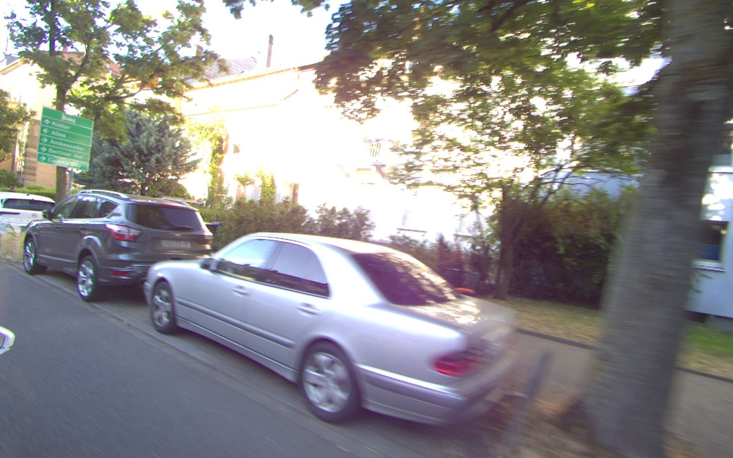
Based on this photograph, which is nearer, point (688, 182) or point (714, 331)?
point (688, 182)

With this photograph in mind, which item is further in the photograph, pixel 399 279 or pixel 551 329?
pixel 551 329

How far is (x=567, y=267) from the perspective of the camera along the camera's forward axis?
33.6 feet

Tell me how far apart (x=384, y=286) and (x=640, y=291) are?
6.17 ft

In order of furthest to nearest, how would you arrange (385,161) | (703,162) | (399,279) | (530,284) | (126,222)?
1. (385,161)
2. (530,284)
3. (126,222)
4. (399,279)
5. (703,162)

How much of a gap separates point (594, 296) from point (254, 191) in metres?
19.3

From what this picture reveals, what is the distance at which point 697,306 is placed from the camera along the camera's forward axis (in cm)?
244

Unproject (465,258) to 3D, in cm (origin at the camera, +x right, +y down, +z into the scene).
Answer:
(302, 59, 1175)

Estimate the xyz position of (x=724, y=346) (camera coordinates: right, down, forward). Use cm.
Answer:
(703, 204, 744)

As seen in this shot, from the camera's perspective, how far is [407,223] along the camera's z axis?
56.1 ft

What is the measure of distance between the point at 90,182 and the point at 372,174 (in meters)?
13.0

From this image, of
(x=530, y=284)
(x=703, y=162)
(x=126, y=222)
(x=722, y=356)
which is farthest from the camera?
(x=530, y=284)

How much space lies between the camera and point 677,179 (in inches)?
102

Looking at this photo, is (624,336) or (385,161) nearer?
(624,336)

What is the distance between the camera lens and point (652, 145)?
281cm

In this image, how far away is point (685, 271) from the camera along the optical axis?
8.28 ft

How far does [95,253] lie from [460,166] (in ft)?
25.5

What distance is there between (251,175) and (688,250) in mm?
23100

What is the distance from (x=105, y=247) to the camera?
5.59 meters

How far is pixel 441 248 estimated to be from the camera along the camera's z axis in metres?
9.76

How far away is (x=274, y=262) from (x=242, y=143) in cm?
2233

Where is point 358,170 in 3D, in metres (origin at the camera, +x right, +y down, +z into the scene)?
(-0.49, -3.27, 18.61)

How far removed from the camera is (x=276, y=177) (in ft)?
71.9
